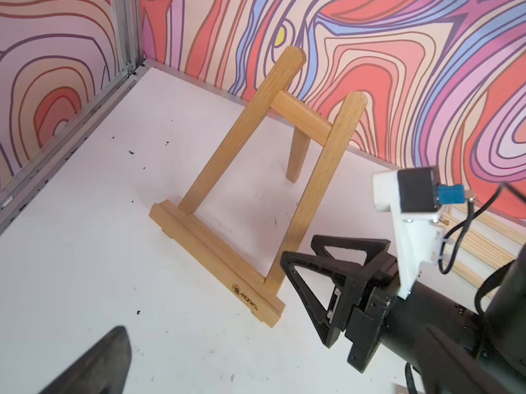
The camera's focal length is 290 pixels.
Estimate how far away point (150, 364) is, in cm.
31.4
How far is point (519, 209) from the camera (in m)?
0.645
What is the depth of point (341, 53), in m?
0.510
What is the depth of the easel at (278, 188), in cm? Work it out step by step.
Actual size ≈ 24.2 cm
Opposite edges: (209, 270), (360, 92)
Size in pixels = sqrt((360 - 209)^2 + (270 - 92)^2) = 233 px
Distance from the camera = focal length * actual size / size in pixels = 290 * 24.2 / 233 = 30.1 cm
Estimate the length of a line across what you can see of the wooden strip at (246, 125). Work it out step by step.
Actual size ≈ 22.5 cm
Opposite edges: (185, 213), (299, 49)
Size in pixels = sqrt((299 - 185)^2 + (213 - 49)^2) = 200 px
